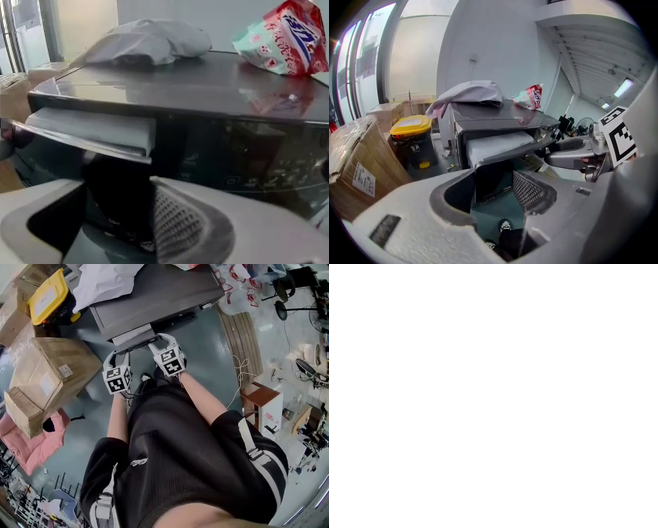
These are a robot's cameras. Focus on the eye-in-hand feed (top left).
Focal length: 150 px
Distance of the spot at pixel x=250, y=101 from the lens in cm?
16 cm

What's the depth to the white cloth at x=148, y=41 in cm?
24 cm

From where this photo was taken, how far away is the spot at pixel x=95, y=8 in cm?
93 cm

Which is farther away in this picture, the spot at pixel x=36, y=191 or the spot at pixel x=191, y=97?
The spot at pixel x=191, y=97

